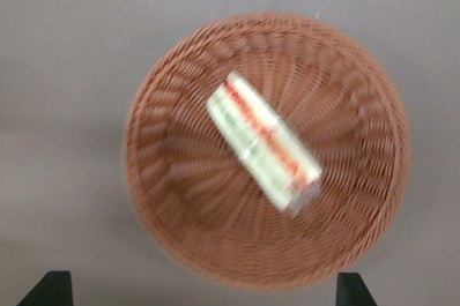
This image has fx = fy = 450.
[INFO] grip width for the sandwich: 2.1 inches.
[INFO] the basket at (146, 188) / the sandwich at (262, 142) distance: 5.7 inches.
